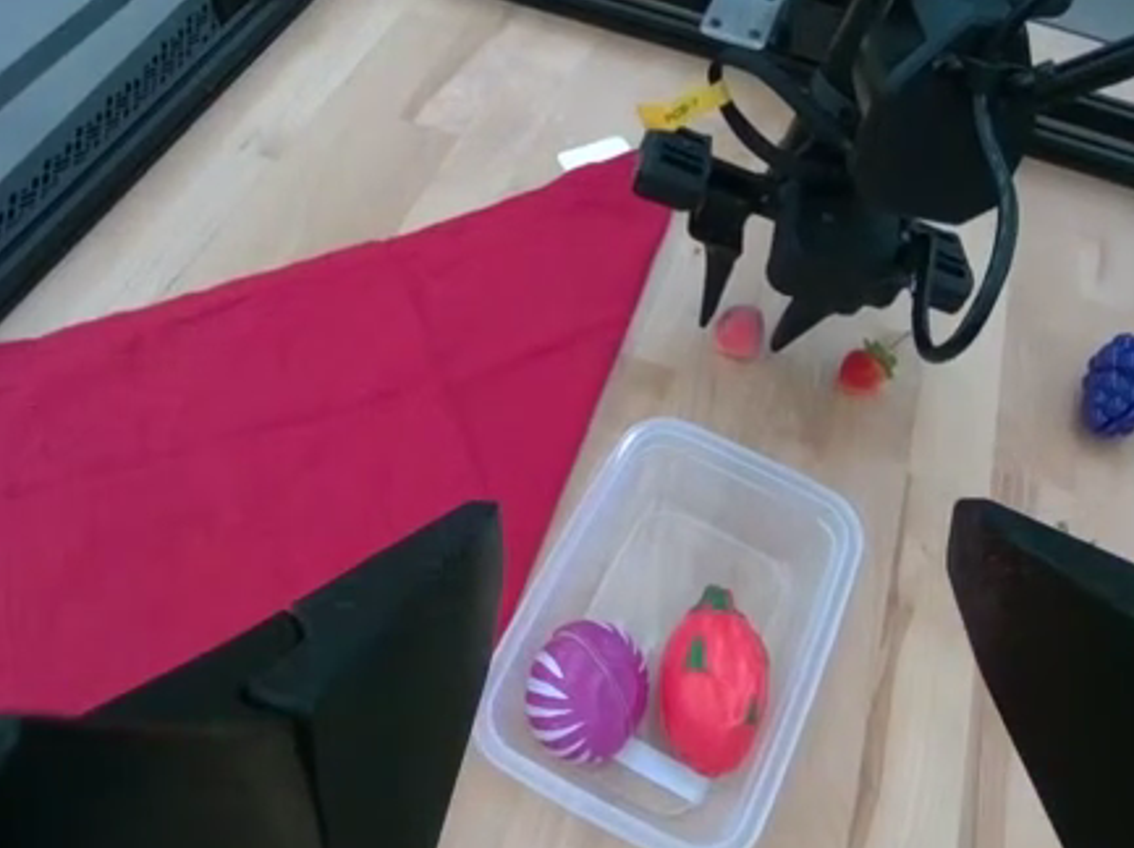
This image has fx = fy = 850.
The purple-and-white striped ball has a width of 5.1 centimeters.
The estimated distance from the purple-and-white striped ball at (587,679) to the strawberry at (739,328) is 23.6 centimeters.
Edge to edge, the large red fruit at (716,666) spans 4.5 centimeters.
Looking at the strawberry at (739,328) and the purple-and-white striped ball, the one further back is the strawberry.
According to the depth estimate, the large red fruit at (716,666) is 35.0 centimeters from the camera.
